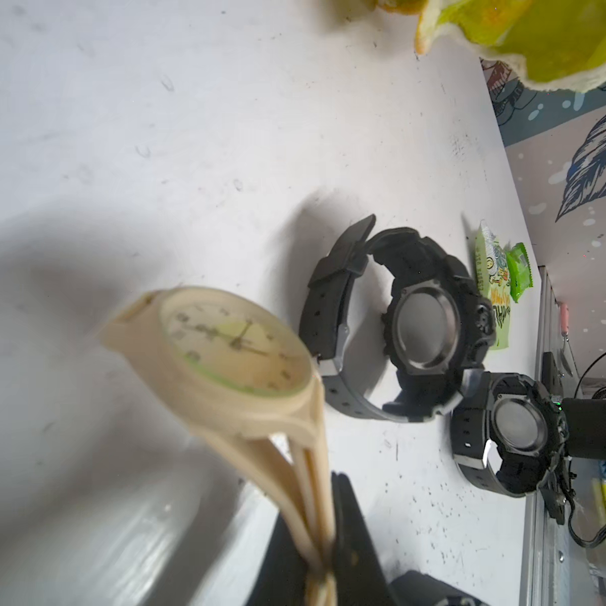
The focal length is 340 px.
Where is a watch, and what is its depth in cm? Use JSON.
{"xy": [435, 356], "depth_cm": 14.1}
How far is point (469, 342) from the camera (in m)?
0.13
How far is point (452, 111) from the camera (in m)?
0.33
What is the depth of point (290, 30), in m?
0.15
